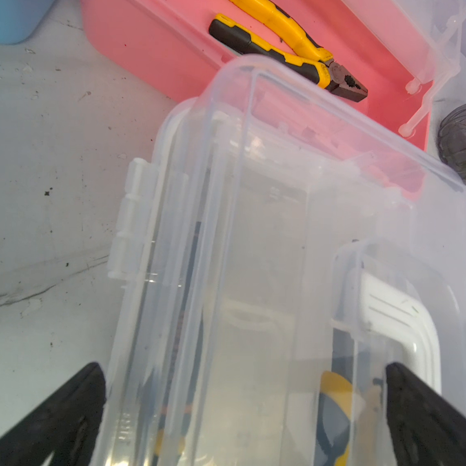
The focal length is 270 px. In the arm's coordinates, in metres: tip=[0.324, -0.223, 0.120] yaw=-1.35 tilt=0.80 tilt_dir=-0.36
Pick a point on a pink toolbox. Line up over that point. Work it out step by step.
Pink toolbox: at (145, 22)
Going straight down, the gripper lands at: (171, 330)
Error right in the picture ≈ -0.036 m
Error up in the picture ≈ 0.156 m
Picture right, in the arm's axes = (cos(yaw), sin(yaw)) = (cos(-1.35), sin(-1.35)) = (0.219, -0.976)
Picture up, in the arm's axes = (-sin(yaw), cos(yaw)) = (0.976, 0.219)
Move = error right × picture right + error up × picture up = -0.036 × (0.219, -0.976) + 0.156 × (0.976, 0.219) = (0.144, 0.069) m
New position = tip + move = (0.324, -0.223) + (0.144, 0.069) = (0.468, -0.154) m
Length of the move = √(0.144² + 0.069²) = 0.160 m
Lined up already (within 0.02 m)? 0.160 ≥ 0.02, so no
